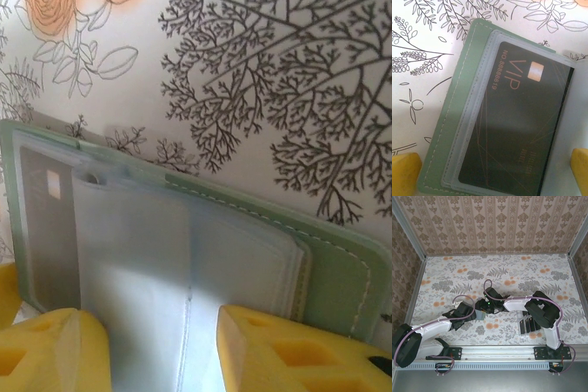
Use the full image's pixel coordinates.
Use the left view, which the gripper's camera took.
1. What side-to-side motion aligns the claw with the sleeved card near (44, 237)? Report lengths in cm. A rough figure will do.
Left by 5 centimeters.
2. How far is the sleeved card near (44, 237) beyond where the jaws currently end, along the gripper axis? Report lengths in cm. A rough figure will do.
Approximately 6 centimeters.
